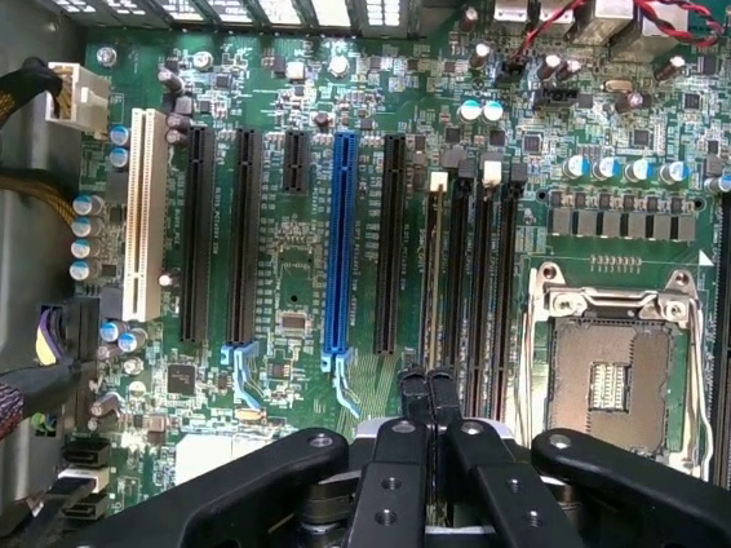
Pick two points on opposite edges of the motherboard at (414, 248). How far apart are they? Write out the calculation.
Physical span ~ 27.0 cm
Edge pixels: (77, 268), (720, 230)
Span in the image = sqrt((720 - 77)**2 + (268 - 230)**2) = 644 px
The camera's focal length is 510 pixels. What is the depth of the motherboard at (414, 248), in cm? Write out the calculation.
Distance from the camera = focal length * physical span / span in the image = 510 * 27.0 / 644 = 21.4 cm
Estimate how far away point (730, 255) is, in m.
0.207
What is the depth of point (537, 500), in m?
0.080
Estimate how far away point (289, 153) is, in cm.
20.8
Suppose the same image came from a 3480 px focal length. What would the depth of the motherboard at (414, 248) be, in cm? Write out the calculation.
Distance from the camera = focal length * physical span / span in the image = 3480 * 27.0 / 644 = 145.9 cm
